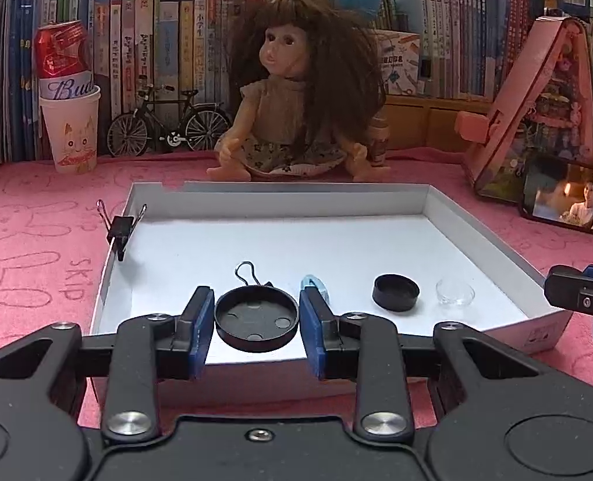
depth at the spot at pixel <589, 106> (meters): 0.429
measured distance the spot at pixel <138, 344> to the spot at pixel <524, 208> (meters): 0.498
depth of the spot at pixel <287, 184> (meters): 0.407
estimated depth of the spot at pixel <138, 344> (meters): 0.087
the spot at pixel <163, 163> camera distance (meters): 0.525
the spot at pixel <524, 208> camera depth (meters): 0.473
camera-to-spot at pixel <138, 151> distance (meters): 0.528
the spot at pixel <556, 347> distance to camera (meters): 0.270
